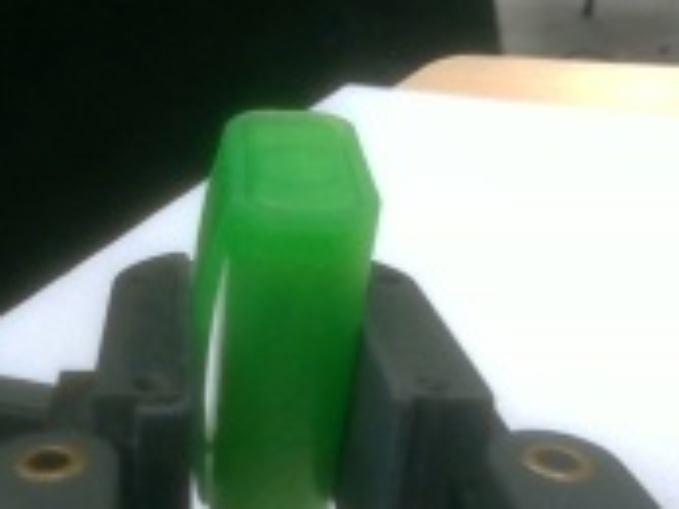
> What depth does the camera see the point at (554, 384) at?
33.0 cm.
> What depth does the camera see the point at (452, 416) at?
7.5 cm.
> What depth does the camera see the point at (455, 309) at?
37.9 cm.
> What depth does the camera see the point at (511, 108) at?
52.6 cm.
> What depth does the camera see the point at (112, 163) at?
116.7 cm.
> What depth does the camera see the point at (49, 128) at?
110.1 cm.
